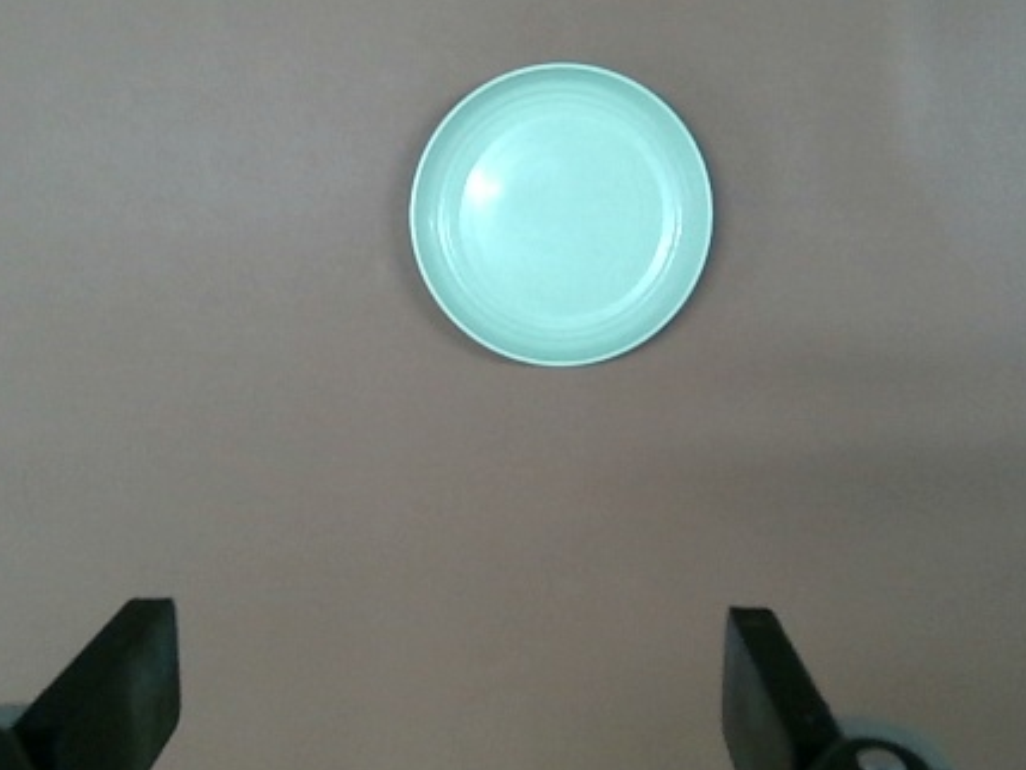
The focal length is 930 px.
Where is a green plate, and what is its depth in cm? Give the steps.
Position in the image: (436, 259)
Opposite edges: (410, 234), (711, 196)
Apparent span = sqrt((711 - 410)^2 + (234 - 196)^2) = 303 px
Actual span: about 20.1 cm
Distance from the camera = focal length * actual span / apparent span = 930 * 20.1 / 303 = 61.7 cm
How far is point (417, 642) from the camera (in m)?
0.663
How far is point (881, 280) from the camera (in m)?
0.636
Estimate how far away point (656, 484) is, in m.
0.650
